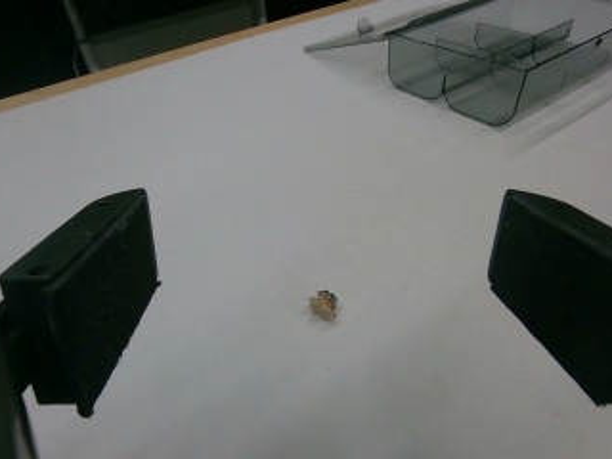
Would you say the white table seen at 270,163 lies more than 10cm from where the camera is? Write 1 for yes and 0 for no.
1
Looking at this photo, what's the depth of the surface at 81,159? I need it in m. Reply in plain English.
The camera sees the surface at 81,159 at a depth of 0.324m.
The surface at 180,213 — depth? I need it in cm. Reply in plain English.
In camera coordinates, the surface at 180,213 has a depth of 26.2cm.
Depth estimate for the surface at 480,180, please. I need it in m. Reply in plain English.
The depth of the surface at 480,180 is 0.265m.
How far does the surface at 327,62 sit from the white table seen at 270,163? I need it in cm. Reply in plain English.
The white table seen at 270,163 and the surface at 327,62 are 19.4cm apart.
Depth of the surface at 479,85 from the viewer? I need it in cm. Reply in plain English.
The estimated depth of the surface at 479,85 from the camera is 30.4cm.
